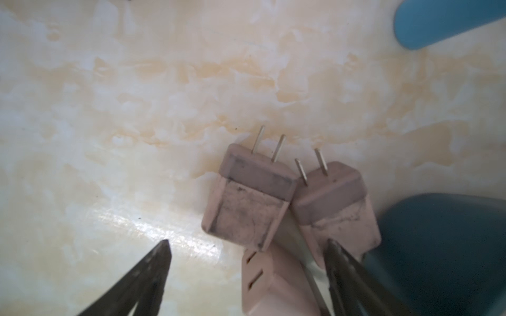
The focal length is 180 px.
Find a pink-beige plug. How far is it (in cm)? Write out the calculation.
Position in the image: (331, 207)
Opposite edges: (296, 220), (367, 192)
Size in pixels = √((367 − 296)² + (220 − 192)²) = 76 px
Physical size ≈ 3.9 cm
Depth = focal length × physical size ÷ size in pixels = 180 × 3.9 ÷ 76 = 9.2 cm
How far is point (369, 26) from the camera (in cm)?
10.5
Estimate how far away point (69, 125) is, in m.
0.10
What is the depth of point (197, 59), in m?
0.10
